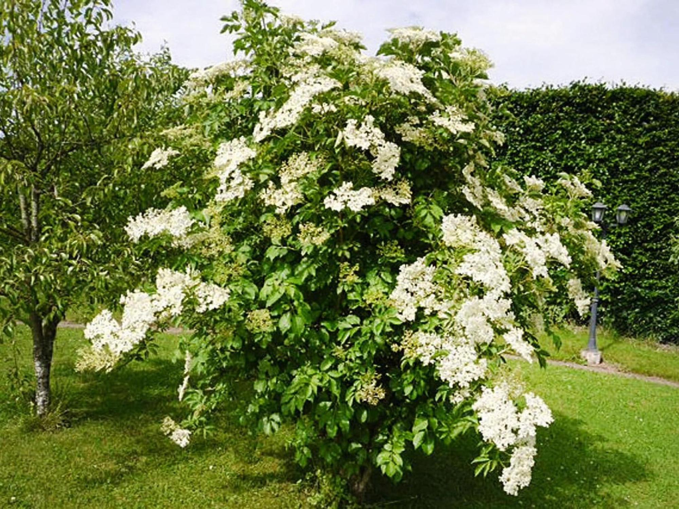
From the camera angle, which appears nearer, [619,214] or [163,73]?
[163,73]

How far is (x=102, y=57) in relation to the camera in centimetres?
536

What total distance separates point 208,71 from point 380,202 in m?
1.72

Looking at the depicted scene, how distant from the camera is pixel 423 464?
220 inches

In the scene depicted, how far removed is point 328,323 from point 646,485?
12.6 feet

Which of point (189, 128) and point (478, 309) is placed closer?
point (478, 309)

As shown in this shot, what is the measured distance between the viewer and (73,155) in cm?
552

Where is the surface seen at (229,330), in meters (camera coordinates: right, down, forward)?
(-0.68, 0.47, 3.57)

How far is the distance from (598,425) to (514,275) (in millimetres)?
4224

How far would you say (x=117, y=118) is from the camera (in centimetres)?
518

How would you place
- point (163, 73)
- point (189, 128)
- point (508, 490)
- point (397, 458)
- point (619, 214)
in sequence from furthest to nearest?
point (619, 214)
point (163, 73)
point (189, 128)
point (397, 458)
point (508, 490)

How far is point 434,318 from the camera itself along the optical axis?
10.6ft

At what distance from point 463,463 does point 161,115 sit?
4688mm

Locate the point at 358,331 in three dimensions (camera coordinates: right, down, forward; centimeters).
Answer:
(12, 50, 376)

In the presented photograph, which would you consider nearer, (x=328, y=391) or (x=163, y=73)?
(x=328, y=391)

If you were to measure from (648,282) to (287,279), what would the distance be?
9.08 metres

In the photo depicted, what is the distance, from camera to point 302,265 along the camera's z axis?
11.8 feet

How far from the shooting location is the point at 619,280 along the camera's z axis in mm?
10688

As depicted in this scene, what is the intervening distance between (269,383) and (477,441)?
3297mm

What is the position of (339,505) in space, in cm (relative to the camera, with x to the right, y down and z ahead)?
(0, 194, 445)

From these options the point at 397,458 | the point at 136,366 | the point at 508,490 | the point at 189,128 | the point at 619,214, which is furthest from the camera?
the point at 619,214

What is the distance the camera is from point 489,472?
216 inches

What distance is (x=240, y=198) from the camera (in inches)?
141
